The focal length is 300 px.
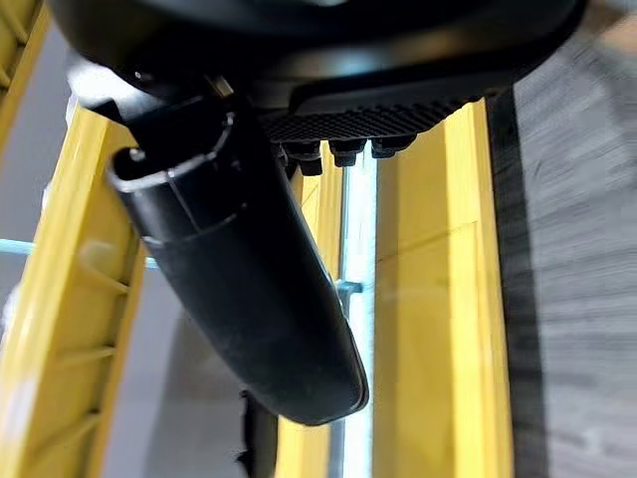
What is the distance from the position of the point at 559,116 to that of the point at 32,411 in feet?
3.792

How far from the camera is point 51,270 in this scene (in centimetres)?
41.7

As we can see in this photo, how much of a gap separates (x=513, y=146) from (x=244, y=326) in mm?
1002

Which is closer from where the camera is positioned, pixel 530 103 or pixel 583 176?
pixel 583 176

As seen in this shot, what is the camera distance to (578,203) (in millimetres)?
671

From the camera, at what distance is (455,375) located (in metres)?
0.671

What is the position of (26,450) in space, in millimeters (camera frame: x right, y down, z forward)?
(-382, 268, 383)

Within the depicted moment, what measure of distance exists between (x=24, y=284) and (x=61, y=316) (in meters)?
0.062

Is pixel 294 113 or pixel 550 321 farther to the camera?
pixel 550 321

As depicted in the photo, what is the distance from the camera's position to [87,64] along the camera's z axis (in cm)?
5.2

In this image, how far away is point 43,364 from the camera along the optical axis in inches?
15.72

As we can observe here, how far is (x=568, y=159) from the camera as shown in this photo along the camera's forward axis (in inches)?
27.75

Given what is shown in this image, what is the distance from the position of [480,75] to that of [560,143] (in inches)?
35.30

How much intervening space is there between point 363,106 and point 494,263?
0.719 meters

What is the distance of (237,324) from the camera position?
0.244 feet

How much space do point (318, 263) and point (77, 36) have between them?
65 mm

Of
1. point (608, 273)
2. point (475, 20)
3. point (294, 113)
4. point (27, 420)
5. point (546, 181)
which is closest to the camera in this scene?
point (475, 20)

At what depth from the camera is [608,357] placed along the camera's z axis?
0.575m

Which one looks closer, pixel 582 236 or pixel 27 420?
pixel 27 420

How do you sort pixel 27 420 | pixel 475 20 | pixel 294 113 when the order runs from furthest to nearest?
pixel 27 420 → pixel 294 113 → pixel 475 20

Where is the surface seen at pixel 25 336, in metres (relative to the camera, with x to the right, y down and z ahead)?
(-0.384, 0.119, 0.392)

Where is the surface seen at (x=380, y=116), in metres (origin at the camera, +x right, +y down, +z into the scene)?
(0.014, -0.030, 0.070)

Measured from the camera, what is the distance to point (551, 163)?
0.741 m
